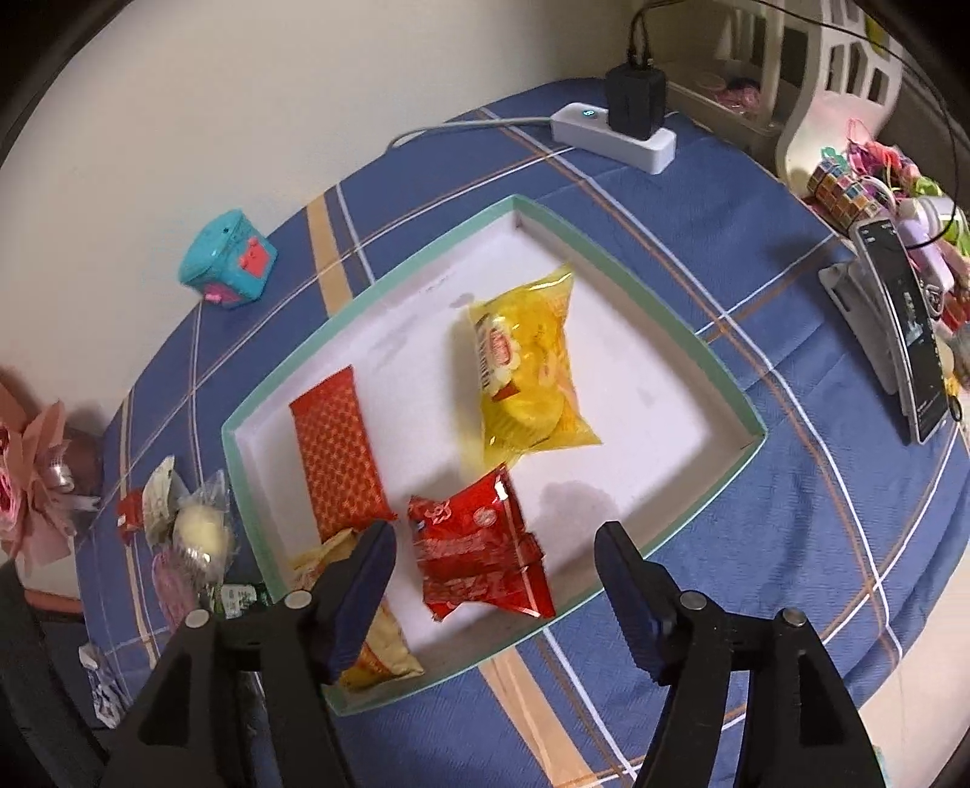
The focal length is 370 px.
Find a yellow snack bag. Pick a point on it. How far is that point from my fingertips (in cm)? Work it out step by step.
Where the fingertips would meet: pixel (494, 528), depth: about 12.9 cm
Yellow snack bag: pixel (533, 370), depth: about 16.9 cm
Ahead = object depth - fingertip depth = 16.9 - 12.9 = 4.0 cm
Right of the fingertips: about 1.8 cm
Down from the fingertips: about -6.2 cm
Total distance = sqrt(ahead^2 + right^2 + down^2) = sqrt(4.0^2 + 1.8^2 + (-6.2)^2) = 7.6 cm
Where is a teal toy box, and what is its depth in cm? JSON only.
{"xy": [228, 260], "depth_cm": 26.8}
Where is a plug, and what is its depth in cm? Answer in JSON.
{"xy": [620, 125], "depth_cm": 22.9}
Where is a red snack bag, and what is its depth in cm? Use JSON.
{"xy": [478, 554], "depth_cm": 15.6}
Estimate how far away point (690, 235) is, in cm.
22.6
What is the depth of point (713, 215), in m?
0.226
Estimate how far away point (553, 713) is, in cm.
16.3
